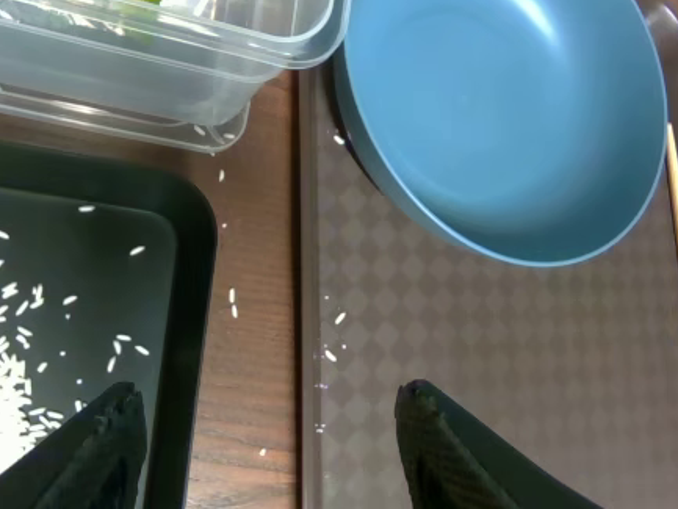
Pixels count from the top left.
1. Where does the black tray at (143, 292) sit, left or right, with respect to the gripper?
left
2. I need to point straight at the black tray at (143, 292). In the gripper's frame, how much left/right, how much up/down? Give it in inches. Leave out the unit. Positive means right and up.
(-2.2, -2.2)
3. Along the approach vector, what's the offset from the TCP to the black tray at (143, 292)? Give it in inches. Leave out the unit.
4.9
